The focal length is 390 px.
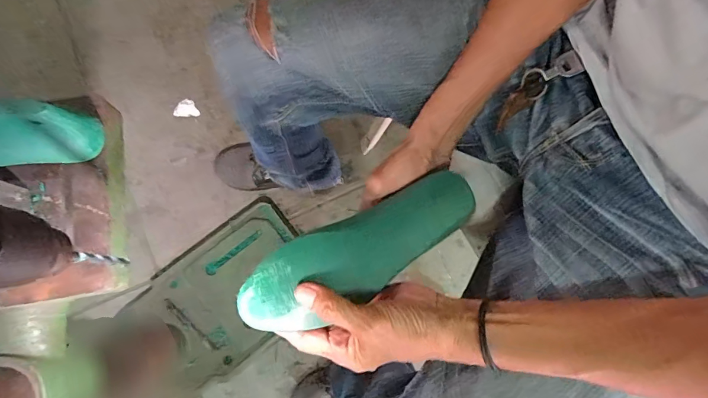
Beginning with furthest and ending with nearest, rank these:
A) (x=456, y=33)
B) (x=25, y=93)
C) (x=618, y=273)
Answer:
1. (x=25, y=93)
2. (x=456, y=33)
3. (x=618, y=273)

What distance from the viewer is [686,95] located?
27.7 cm

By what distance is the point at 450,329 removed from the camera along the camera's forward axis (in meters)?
0.314

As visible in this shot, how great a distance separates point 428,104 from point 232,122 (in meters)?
0.660

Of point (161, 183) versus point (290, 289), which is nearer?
point (290, 289)

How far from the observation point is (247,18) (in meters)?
0.377

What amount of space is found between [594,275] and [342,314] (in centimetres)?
22.2

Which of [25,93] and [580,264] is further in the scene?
[25,93]

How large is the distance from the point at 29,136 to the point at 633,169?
57.7cm

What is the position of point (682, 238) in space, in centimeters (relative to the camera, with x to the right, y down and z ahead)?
(28.1, 3.4, 33.4)

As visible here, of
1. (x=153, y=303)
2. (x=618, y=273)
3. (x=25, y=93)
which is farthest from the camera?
(x=25, y=93)

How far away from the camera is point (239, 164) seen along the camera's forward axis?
0.843 m

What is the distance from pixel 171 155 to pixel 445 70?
0.702m

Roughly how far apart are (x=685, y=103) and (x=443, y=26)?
21.1cm

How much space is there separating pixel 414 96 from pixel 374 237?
0.164m

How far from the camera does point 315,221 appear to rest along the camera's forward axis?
902mm

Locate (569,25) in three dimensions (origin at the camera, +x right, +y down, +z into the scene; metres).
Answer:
(0.202, -0.162, 0.365)

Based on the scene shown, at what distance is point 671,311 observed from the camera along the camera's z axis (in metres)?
0.294

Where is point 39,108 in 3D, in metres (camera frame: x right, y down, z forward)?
(-0.310, -0.089, 0.384)

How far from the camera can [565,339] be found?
0.986ft

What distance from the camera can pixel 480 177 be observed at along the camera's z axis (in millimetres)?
481

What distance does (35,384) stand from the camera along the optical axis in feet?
1.357

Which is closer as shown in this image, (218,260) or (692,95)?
(692,95)
